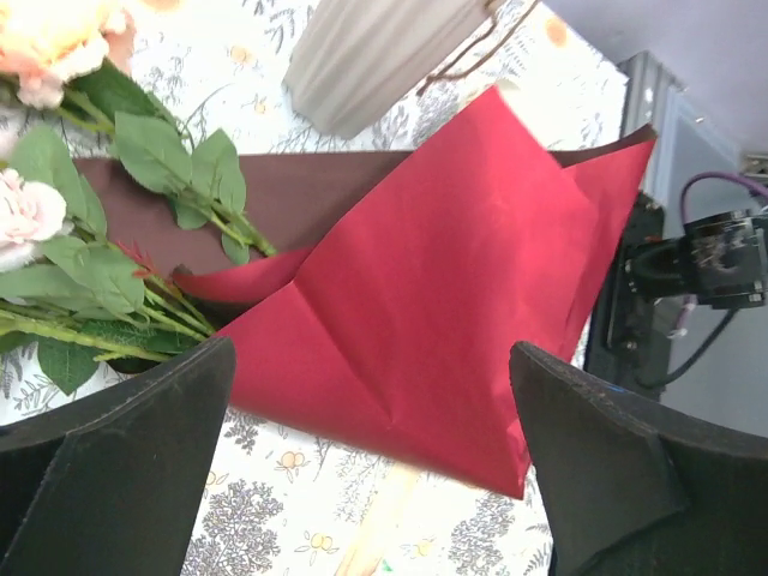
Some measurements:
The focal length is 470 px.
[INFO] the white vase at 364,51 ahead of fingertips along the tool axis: 20.6cm
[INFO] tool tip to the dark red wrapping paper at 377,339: 16.3cm
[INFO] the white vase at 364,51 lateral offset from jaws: Left by 0.6cm
